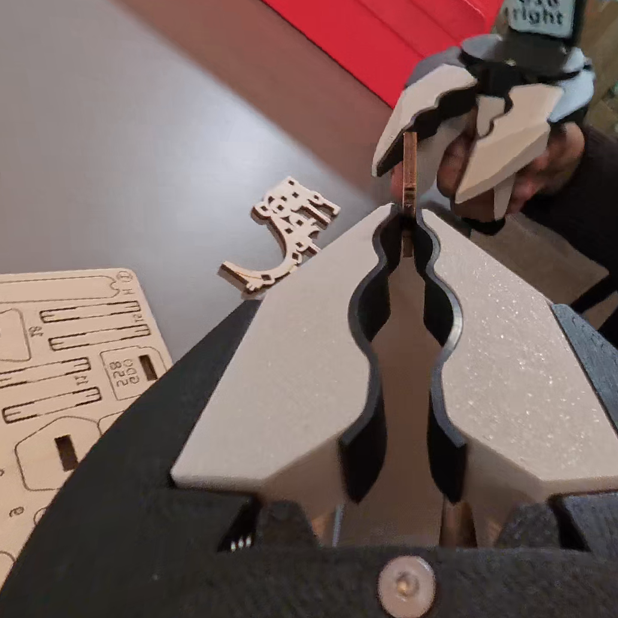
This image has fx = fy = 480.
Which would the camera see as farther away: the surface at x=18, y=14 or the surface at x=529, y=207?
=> surface at x=529, y=207
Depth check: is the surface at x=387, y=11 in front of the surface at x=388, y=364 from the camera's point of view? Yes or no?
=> no
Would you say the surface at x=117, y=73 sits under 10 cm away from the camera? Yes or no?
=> no
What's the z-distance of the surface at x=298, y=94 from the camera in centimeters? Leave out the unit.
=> 32.5
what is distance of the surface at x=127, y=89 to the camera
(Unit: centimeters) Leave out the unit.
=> 24.7
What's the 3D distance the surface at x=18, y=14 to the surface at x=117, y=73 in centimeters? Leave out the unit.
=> 4.4
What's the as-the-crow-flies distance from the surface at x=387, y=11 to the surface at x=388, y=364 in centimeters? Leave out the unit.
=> 27.1
